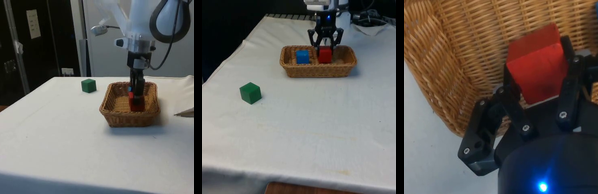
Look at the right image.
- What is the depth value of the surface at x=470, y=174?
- The surface at x=470, y=174 lies at roughly 428 millimeters from the camera.
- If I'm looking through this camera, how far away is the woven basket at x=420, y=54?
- The camera is separated from the woven basket at x=420, y=54 by 256 millimeters.
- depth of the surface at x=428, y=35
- The range from the camera to the surface at x=428, y=35 is 267 millimeters.
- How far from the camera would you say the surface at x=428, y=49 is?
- Seen from the camera, the surface at x=428, y=49 lies at a depth of 267 millimeters.
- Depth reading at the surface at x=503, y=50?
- Relative to the camera, the surface at x=503, y=50 sits at a depth of 292 millimeters.
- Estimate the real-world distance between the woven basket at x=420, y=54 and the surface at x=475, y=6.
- A string stretched from the woven basket at x=420, y=54 to the surface at x=475, y=6 would measure 72 millimeters.
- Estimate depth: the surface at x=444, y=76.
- Along the camera's viewing axis, the surface at x=444, y=76 is 285 millimeters out.
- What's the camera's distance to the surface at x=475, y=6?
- The surface at x=475, y=6 is at a depth of 268 millimeters.
